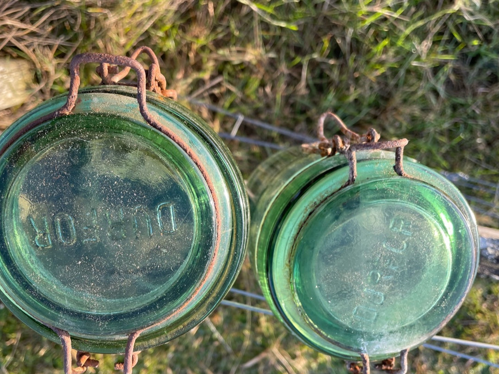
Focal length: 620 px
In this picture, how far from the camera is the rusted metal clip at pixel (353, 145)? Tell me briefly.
Around 24.7 centimetres.
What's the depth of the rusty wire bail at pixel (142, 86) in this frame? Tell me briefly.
About 22.5 centimetres from the camera.
